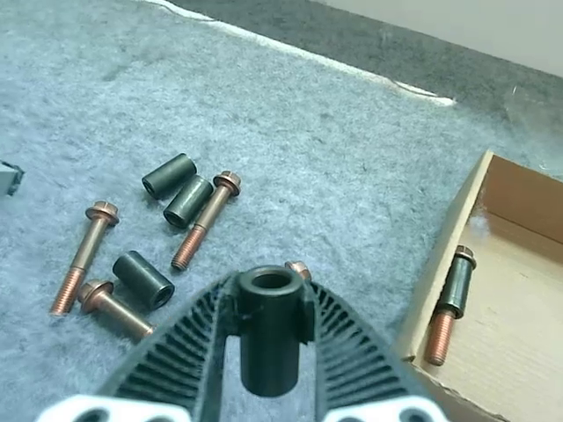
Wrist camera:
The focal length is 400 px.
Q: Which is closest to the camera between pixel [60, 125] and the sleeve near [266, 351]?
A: The sleeve near [266, 351]
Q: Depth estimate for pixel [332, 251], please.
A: Roughly 260mm
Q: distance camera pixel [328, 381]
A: Roughly 82mm
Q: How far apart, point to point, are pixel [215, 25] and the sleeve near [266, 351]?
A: Roughly 385mm
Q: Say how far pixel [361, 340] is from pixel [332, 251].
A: Roughly 167mm
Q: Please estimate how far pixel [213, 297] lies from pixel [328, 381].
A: Roughly 41mm
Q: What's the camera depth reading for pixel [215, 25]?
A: Roughly 409mm
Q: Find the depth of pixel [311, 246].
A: Roughly 261mm
